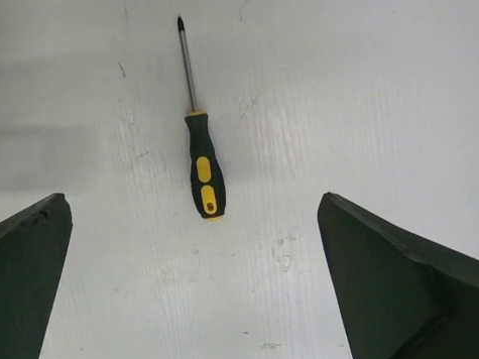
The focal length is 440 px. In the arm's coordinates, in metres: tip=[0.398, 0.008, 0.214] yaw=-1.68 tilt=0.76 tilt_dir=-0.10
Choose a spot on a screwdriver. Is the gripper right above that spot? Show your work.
Screwdriver: pixel (206, 172)
Spot straight below the gripper: (200, 144)
Offset right in the image ≈ 0.004 m
Offset up in the image ≈ -0.021 m
Image right, in the arm's axes = (cos(yaw), sin(yaw)) = (cos(-1.68), sin(-1.68)) = (-0.109, -0.994)
Image up, in the arm's axes = (-sin(yaw), cos(yaw)) = (0.994, -0.109)
Move = offset right · image right + offset up · image up = 0.004 · (-0.109, -0.994) + (-0.021) · (0.994, -0.109) = (-0.021, -0.002) m
Target = tip + move = (0.398, 0.008) + (-0.021, -0.002) = (0.377, 0.006) m
Distance to move = √((-0.021)² + (-0.002)²) = 0.021 m
Lined up (within 0.02 m)? 0.021 ≥ 0.02, so no
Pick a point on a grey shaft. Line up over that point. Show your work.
Grey shaft: pixel (185, 51)
Spot straight below the gripper: (200, 144)
Offset right in the image ≈ -0.012 m
Offset up in the image ≈ 0.070 m
Image right, in the arm's axes = (cos(yaw), sin(yaw)) = (cos(-1.68), sin(-1.68)) = (-0.109, -0.994)
Image up, in the arm's axes = (-sin(yaw), cos(yaw)) = (0.994, -0.109)
Move = offset right · image right + offset up · image up = -0.012 · (-0.109, -0.994) + 0.070 · (0.994, -0.109) = (0.071, 0.004) m
Target = tip + move = (0.398, 0.008) + (0.071, 0.004) = (0.469, 0.012) m
Distance to move = √(0.071² + 0.004²) = 0.071 m
Already lined up (within 0.02 m)? 0.071 ≥ 0.02, so no
